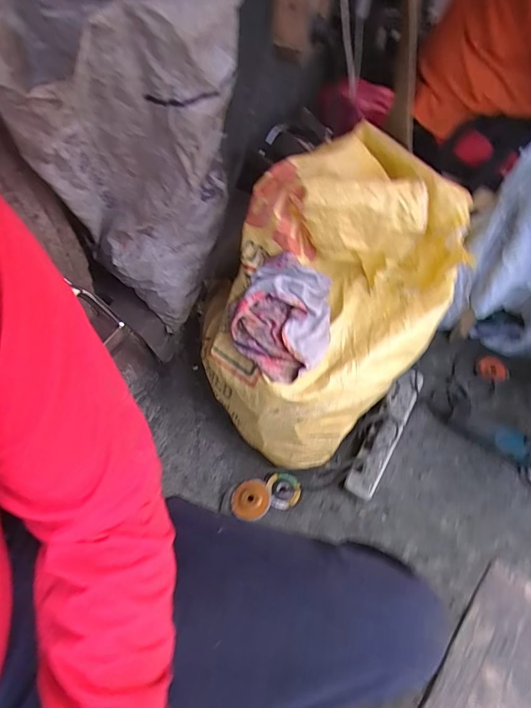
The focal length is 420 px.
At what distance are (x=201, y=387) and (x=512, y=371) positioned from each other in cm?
84.7

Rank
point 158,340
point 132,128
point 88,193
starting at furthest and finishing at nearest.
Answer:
1. point 158,340
2. point 88,193
3. point 132,128

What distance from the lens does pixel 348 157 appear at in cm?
83.1

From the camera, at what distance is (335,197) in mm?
743

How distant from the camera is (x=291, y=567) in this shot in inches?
14.18

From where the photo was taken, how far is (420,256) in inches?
35.96

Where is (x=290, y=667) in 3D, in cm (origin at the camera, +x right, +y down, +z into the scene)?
(1.9, 24.5, 32.6)

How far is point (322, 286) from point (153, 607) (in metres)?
0.68

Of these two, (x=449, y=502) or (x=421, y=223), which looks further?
(x=449, y=502)

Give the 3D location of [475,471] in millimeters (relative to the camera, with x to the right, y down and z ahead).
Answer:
(472, 264, 938)

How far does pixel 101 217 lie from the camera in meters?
0.86

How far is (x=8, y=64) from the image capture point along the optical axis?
1.832ft

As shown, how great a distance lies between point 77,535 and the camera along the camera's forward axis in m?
0.30

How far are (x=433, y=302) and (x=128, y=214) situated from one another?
0.67 metres

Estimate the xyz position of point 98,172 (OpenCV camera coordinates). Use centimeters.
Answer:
(-30.2, -32.7, 75.3)

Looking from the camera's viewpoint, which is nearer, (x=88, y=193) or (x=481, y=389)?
(x=88, y=193)

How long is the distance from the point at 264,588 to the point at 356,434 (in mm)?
625

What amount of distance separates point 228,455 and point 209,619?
0.61 meters

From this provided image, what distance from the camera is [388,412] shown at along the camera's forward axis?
3.120 feet

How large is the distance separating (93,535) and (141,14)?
58.6cm

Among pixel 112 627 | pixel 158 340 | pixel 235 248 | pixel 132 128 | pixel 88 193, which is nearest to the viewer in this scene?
pixel 112 627

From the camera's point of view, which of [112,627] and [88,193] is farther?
[88,193]

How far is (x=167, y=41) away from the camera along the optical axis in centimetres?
54.5
